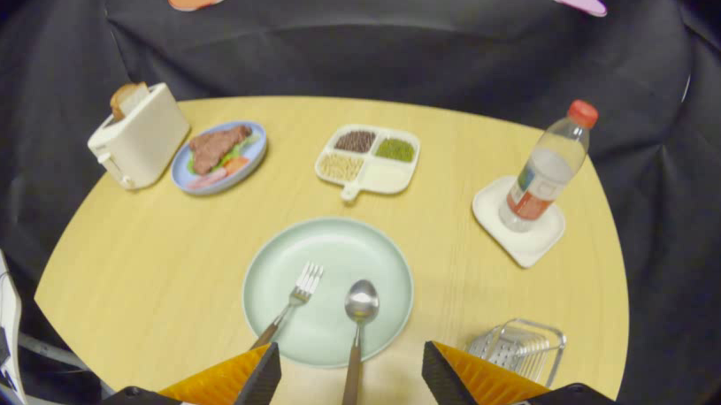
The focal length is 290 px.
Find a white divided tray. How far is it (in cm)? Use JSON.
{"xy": [398, 180], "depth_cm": 43.6}
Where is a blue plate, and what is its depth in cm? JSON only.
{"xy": [255, 156], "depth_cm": 45.0}
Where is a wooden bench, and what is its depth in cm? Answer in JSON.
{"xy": [139, 286], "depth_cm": 32.8}
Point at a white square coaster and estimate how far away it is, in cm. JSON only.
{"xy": [519, 238], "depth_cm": 36.6}
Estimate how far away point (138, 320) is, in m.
0.293
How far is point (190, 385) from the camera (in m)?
0.080
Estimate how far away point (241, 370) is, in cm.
10.4
